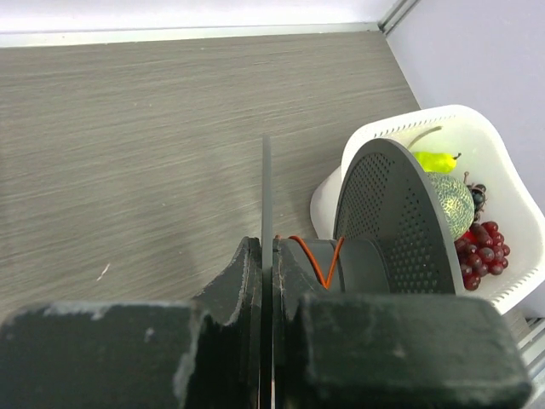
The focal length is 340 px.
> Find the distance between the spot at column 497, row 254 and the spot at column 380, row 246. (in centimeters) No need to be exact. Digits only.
43
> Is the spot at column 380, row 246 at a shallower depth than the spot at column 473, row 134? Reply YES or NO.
YES
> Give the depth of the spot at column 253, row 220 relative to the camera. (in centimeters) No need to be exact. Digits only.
50
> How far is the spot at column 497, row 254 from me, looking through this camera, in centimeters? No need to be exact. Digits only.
50
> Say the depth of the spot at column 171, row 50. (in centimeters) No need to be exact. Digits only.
54
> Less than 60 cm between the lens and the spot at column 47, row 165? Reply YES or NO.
YES
